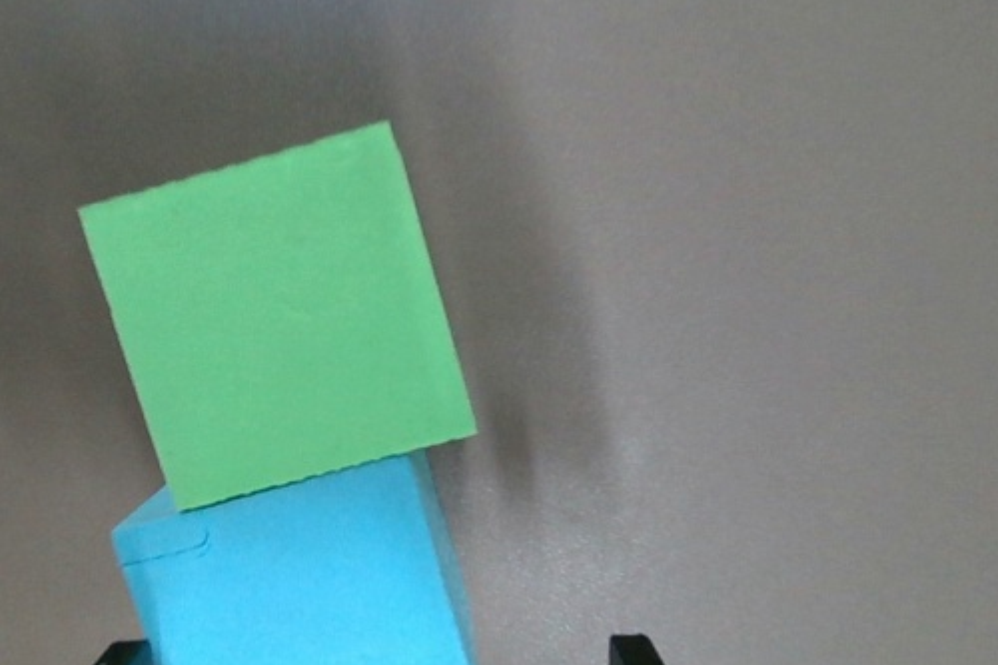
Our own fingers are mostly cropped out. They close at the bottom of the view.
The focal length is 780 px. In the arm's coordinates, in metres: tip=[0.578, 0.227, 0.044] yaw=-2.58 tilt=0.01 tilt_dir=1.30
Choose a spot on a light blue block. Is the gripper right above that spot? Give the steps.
Light blue block: pixel (308, 634)
Spot straight below the gripper: (385, 647)
Gap right in the picture ≈ -0.013 m
Gap up in the picture ≈ 0.012 m
Picture right, in the arm's axes = (cos(yaw), sin(yaw)) = (cos(-2.58), sin(-2.58)) = (-0.846, -0.533)
Picture up, in the arm's axes = (-sin(yaw), cos(yaw)) = (0.533, -0.846)
Move = gap right × picture right + gap up × picture up = -0.013 × (-0.846, -0.533) + 0.012 × (0.533, -0.846) = (0.017, -0.003) m
Goal = tip + move = (0.578, 0.227) + (0.017, -0.003) = (0.595, 0.224) m
Length of the move = √(0.017² + (-0.003)²) = 0.017 m
Lined up (within 0.02 m)? 0.017 < 0.02, so yes
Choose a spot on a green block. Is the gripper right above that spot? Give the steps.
Green block: pixel (270, 312)
Spot straight below the gripper: (385, 647)
Gap right in the picture ≈ -0.018 m
Gap up in the picture ≈ 0.073 m
Picture right, in the arm's axes = (cos(yaw), sin(yaw)) = (cos(-2.58), sin(-2.58)) = (-0.846, -0.533)
Picture up, in the arm's axes = (-sin(yaw), cos(yaw)) = (0.533, -0.846)
Move = gap right × picture right + gap up × picture up = -0.018 × (-0.846, -0.533) + 0.073 × (0.533, -0.846) = (0.054, -0.052) m
Goal = tip + move = (0.578, 0.227) + (0.054, -0.052) = (0.632, 0.175) m
Length of the move = √(0.054² + (-0.052)²) = 0.075 m
Lined up (within 0.02 m)? 0.075 ≥ 0.02, so no
